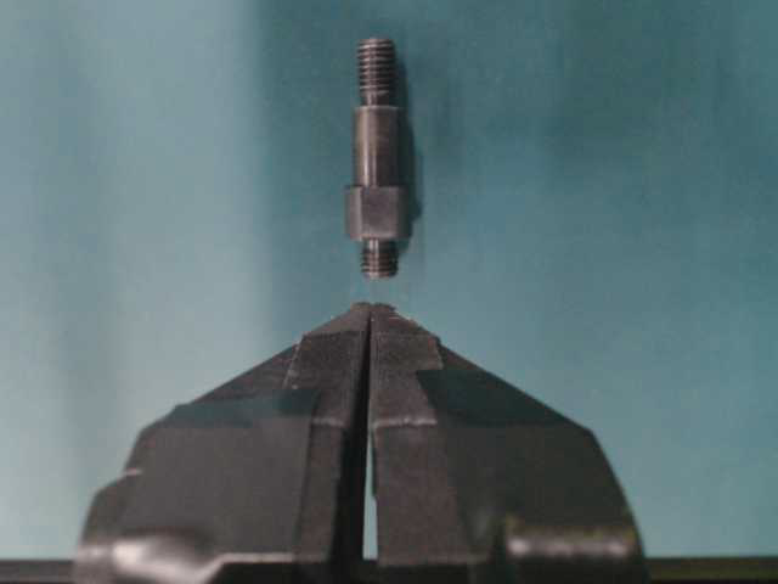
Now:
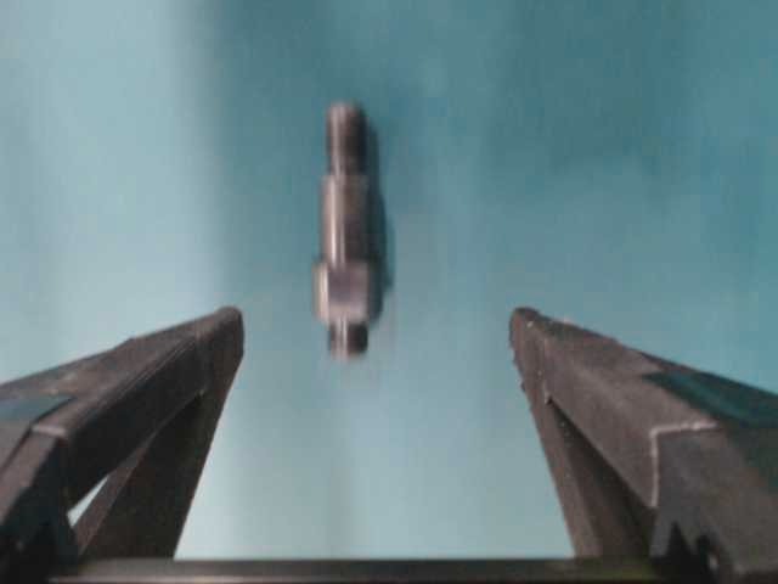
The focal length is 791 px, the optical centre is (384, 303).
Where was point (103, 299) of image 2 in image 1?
[153, 224]
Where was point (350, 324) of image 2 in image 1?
[381, 243]
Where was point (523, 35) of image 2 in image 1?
out of view
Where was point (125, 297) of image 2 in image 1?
[173, 221]
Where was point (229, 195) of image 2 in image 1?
[269, 124]
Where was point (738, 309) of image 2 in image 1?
[749, 235]
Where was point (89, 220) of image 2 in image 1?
[140, 149]
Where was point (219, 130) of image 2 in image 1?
[260, 63]
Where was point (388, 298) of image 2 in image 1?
[416, 223]
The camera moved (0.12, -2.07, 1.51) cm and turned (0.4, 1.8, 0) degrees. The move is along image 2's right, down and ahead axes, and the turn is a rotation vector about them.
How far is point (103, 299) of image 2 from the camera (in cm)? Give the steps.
In image 1: (153, 224)
Lens distortion: small
With the camera's turn undone = (153, 224) rotated by (-0.4, -1.8, 0) degrees = (126, 229)
Shift in y = 229 - 299 = -70 px
Pixels from centre = 229 - 303 = -74 px
Depth = (focal length * move down - pixels from centre * move ahead) / shift = (791 * (-2.07) - (-74) * 1.51) / (-70) = (-1637.37 - (-111.74)) / (-70) = -1525.63 / (-70) = 21.8 cm
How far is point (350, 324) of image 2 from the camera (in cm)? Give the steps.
In image 1: (381, 243)
Lens distortion: small
With the camera's turn undone = (381, 243) rotated by (-0.4, -1.8, 0) degrees = (356, 249)
Shift in y = 249 - 324 = -75 px
Pixels from centre = 249 - 303 = -54 px
Depth = (focal length * move down - pixels from centre * move ahead) / shift = (791 * (-2.07) - (-54) * 1.51) / (-75) = (-1637.37 - (-81.54)) / (-75) = -1555.83 / (-75) = 20.7 cm
